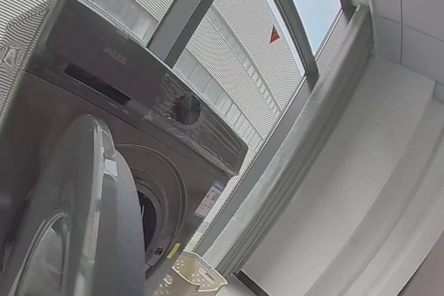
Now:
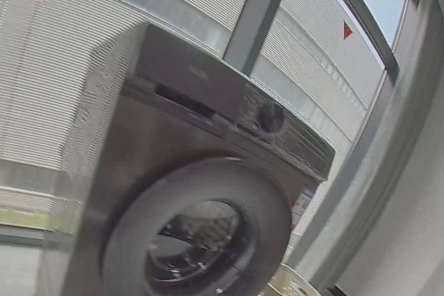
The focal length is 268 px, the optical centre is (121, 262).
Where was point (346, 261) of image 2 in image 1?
[252, 248]
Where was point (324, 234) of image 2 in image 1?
[232, 224]
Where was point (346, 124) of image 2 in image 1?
[260, 123]
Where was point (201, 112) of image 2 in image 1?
[115, 98]
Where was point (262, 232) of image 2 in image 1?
[172, 223]
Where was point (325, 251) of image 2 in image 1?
[232, 240]
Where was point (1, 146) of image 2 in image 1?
out of view
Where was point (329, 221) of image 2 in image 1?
[237, 213]
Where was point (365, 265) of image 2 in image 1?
[269, 254]
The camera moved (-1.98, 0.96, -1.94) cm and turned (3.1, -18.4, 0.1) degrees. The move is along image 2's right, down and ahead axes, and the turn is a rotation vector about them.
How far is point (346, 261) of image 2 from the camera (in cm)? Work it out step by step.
Match in image 1: (252, 248)
Lens distortion: too large to triangulate
Estimated depth ≈ 202.9 cm
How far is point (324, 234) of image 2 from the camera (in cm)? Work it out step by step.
Match in image 1: (232, 224)
Lens distortion: too large to triangulate
Estimated depth ≈ 180.9 cm
